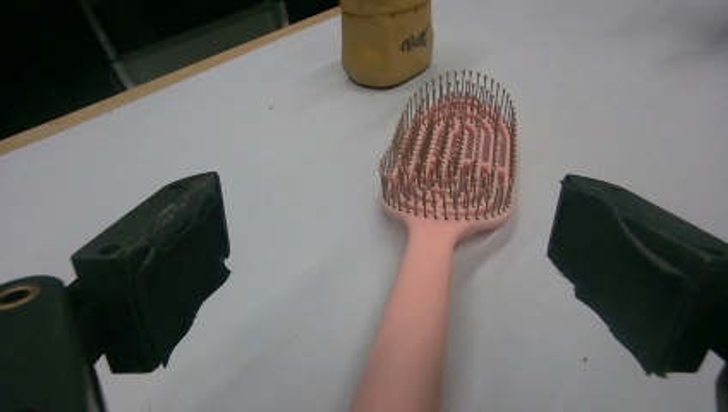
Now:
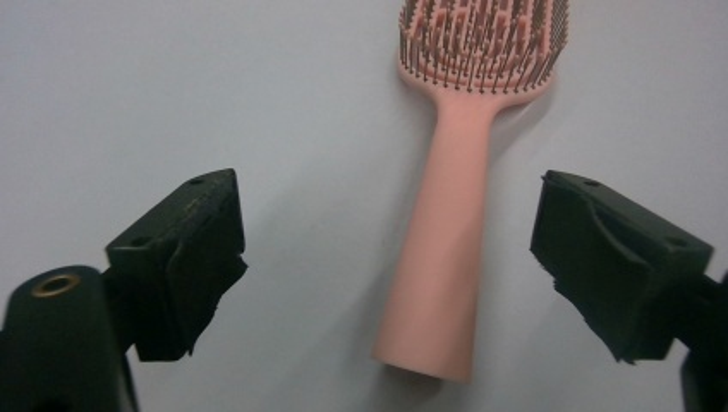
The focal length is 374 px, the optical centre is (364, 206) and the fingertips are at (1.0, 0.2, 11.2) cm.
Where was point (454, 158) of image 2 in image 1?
[421, 272]
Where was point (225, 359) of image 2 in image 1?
out of view
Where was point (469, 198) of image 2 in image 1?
[433, 307]
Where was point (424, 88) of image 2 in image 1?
[400, 217]
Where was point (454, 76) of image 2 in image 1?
[423, 206]
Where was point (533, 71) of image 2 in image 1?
[495, 199]
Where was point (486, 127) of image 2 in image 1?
[451, 247]
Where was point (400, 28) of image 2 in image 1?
[381, 174]
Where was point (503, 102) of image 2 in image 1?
[467, 227]
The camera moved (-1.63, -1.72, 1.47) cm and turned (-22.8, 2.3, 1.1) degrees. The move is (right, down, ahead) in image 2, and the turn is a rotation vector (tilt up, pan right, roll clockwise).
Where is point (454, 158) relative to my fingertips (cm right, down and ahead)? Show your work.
Match in image 1: (421, 272)
Lens distortion: small
Corrected for the turn = (421, 272) rotated by (22.8, -2.3, -1.1) degrees = (406, 120)
Disparity in x = 406 − 454 = -48 px
Pixels from centre = 406 − 364 = 42 px
Depth = (focal length × move right − pixels from centre × move ahead) ÷ disparity = (374 × (-1.63) − 42 × 1.47) ÷ (-48) = (-609.62 − 61.74) ÷ (-48) = -671.36 ÷ (-48) = 14.0 cm
Right of the camera = (x − centre x) × depth ÷ focal length = (454 − 364) × 14.0 ÷ 374 = 3.4 cm
Down from the camera = (y − centre y) × depth ÷ focal length = (158 − 206) × 14.0 ÷ 374 = -1.8 cm
Offset = (right, down, depth) − fingertips = (3.4, -1.8, 14.0) − (1.0, 0.2, 11.2) = (2.4, -2.0, 2.8) cm
If I closed now, would that point be between the fingertips? no
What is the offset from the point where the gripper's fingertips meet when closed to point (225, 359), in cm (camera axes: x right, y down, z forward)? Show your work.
Match in image 1: out of view, so can't triangulate
Estimated depth ≈ 13.5 cm
Right of the camera = (x − centre x) × depth ÷ focal length = (225 − 364) × 13.5 ÷ 374 = -5.0 cm
Down from the camera = (y − centre y) × depth ÷ focal length = (359 − 206) × 13.5 ÷ 374 = 5.5 cm
Offset = (right, down, depth) − fingertips = (-5.0, 5.5, 13.5) − (1.0, 0.2, 11.2) = (-6.0, 5.3, 2.3) cm
If I closed now, would that point be between the fingertips? no
